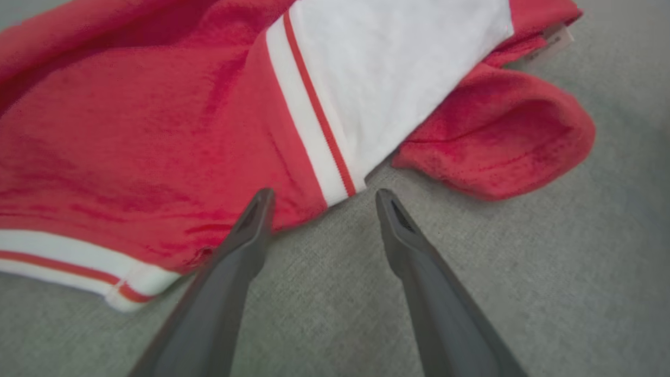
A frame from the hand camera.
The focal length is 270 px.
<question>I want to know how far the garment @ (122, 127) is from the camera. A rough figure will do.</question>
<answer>11 centimetres.</answer>
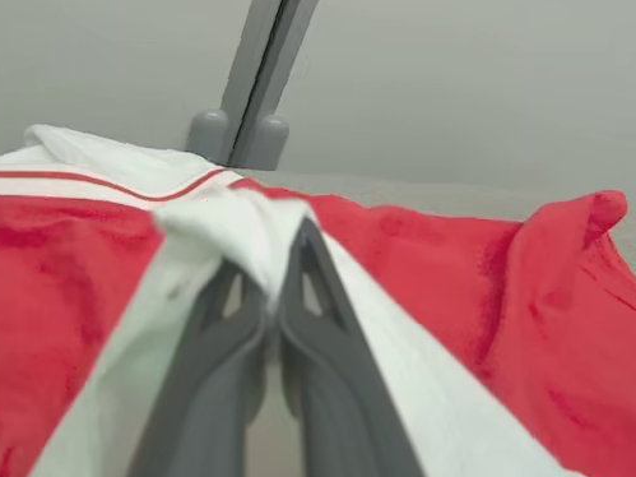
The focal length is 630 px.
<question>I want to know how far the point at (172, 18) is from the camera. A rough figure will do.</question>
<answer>57 centimetres.</answer>
